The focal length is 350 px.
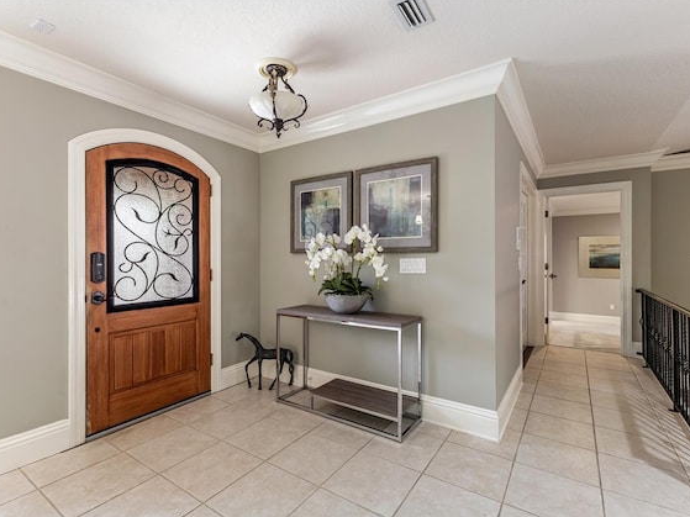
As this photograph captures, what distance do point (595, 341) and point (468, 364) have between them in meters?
4.11

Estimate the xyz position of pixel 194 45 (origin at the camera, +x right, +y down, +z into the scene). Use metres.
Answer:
(-0.90, -1.28, 2.07)

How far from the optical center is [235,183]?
11.2 ft

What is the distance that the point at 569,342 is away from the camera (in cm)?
525

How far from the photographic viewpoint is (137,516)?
167cm

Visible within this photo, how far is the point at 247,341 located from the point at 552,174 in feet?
14.8

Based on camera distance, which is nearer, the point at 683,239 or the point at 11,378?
the point at 11,378

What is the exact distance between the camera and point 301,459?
2149 millimetres

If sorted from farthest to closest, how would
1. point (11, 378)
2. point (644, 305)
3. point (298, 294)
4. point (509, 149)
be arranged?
point (644, 305) → point (298, 294) → point (509, 149) → point (11, 378)

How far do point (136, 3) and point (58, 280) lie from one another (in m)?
1.74

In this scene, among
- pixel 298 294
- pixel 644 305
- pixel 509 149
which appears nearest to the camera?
pixel 509 149

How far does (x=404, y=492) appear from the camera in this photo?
6.05ft

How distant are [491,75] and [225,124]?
231 centimetres

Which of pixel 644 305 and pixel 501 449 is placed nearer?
pixel 501 449

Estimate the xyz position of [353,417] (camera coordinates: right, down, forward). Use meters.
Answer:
(0.07, 1.24, 2.70)

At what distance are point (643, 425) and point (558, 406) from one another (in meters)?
0.54

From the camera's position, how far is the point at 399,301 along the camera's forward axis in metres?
2.81

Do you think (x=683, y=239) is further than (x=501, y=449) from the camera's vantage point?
Yes

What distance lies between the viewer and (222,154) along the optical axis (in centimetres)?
333

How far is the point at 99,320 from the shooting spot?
2.44 meters

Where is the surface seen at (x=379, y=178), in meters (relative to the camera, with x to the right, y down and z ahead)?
(0.28, -0.66, 2.86)

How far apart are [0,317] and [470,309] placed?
2978mm

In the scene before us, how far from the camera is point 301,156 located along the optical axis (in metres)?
3.39
